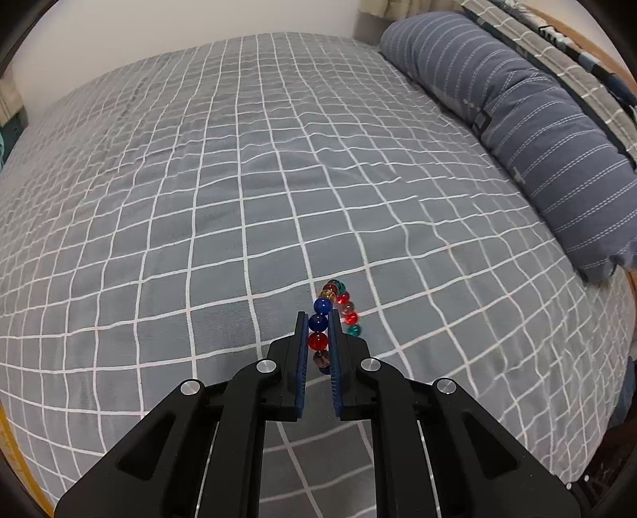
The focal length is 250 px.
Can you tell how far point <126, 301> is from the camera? 16.0cm
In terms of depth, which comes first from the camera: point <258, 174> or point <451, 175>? point <258, 174>
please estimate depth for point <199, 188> 24.0cm
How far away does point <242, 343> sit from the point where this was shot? 15.7cm
